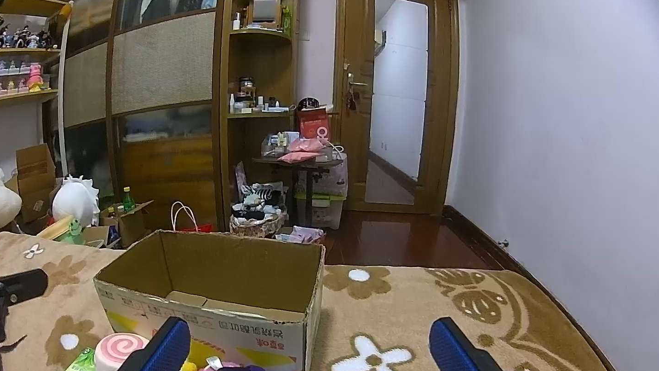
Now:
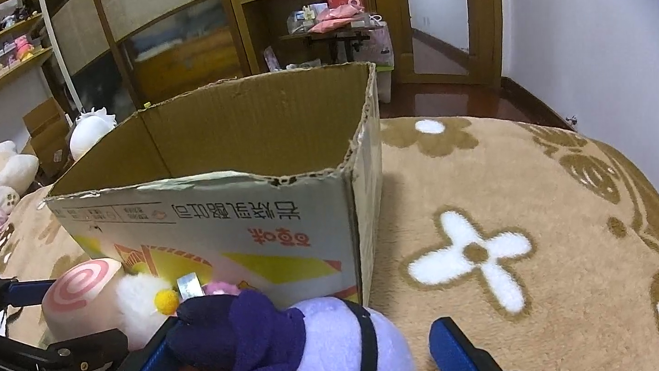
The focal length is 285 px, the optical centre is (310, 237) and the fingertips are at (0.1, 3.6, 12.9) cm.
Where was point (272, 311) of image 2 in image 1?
out of view
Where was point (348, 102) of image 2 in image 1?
[306, 268]
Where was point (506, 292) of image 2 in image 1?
out of view
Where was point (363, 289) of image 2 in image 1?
out of view
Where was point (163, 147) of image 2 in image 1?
[171, 260]
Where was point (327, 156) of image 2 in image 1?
[287, 295]
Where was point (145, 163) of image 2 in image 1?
[156, 268]
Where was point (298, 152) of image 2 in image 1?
[269, 290]
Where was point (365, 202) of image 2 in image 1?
[310, 332]
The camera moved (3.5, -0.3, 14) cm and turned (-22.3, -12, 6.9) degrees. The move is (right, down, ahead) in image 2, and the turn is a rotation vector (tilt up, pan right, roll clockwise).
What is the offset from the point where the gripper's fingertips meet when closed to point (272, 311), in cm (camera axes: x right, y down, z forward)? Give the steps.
Match in image 1: out of view, so can't triangulate
Estimated depth ≈ 9.9 cm
Right of the camera = (x − centre x) × depth ÷ focal length = (272 − 310) × 9.9 ÷ 285 = -1.3 cm
Down from the camera = (y − centre y) × depth ÷ focal length = (311 − 237) × 9.9 ÷ 285 = 2.6 cm
From the fingertips = (right, down, depth) − fingertips = (-1.3, 2.6, 9.9) − (0.1, 3.6, 12.9) = (-1.4, -1.0, -3.0) cm
Would closing now pinch that exact spot? maybe
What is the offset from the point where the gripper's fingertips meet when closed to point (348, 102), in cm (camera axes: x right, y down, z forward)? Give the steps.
Match in image 1: (306, 268)
Lens distortion: too large to triangulate
Estimated depth ≈ 19.8 cm
Right of the camera ≈ 2.9 cm
Down from the camera ≈ -10.2 cm
From the fingertips = (right, down, depth) − fingertips = (2.9, -10.2, 19.8) − (0.1, 3.6, 12.9) = (2.8, -13.8, 6.9) cm
Would closing now pinch that exact spot? no
